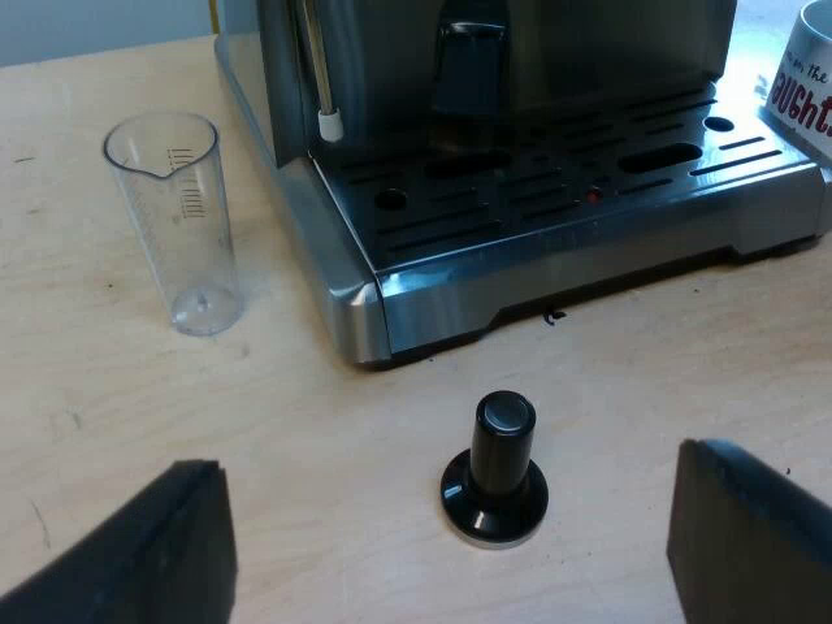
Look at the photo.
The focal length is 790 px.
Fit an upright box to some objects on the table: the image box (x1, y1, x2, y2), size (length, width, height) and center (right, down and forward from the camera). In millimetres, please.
1. black coffee tamper: [441, 391, 549, 549], [47, 38, 73], [36, 67, 335] mm

